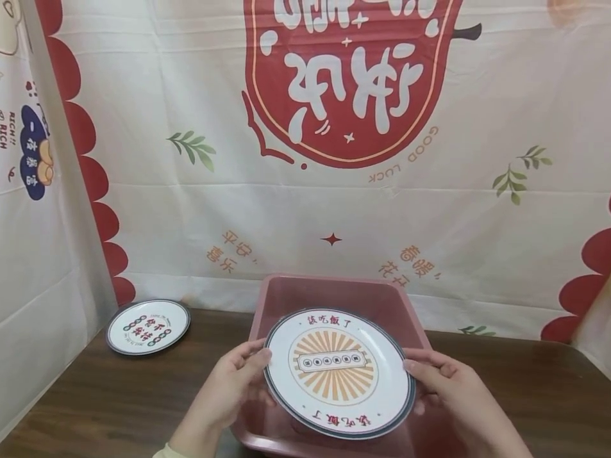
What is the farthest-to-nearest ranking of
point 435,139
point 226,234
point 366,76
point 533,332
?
point 533,332 → point 226,234 → point 435,139 → point 366,76

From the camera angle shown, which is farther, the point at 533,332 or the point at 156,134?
the point at 533,332

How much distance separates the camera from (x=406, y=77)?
50.9 centimetres

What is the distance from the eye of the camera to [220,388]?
13.02 inches

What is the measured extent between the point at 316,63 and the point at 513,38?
27.2 cm

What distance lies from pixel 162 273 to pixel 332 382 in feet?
1.600

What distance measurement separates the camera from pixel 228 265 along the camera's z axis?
2.232 ft

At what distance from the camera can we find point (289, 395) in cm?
34.6

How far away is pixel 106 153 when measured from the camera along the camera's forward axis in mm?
535

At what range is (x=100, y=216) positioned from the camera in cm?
59.3

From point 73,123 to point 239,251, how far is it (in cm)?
42.4

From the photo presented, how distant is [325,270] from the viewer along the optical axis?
2.282 feet

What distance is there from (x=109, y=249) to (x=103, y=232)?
0.049 meters

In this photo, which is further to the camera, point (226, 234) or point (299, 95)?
point (226, 234)

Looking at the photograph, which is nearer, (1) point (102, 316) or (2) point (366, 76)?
(2) point (366, 76)

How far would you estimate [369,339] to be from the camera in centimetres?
43.2

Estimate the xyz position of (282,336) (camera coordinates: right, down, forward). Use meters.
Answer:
(-0.032, 0.163, 0.413)

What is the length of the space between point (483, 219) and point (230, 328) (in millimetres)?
569

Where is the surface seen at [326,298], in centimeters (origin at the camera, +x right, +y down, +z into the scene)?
(4.4, 17.4, 70.0)

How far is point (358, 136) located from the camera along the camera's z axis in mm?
549

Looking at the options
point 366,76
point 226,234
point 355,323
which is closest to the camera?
point 355,323

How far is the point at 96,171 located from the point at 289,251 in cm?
43.8

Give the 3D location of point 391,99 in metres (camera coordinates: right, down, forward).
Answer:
(0.135, -0.232, 0.522)
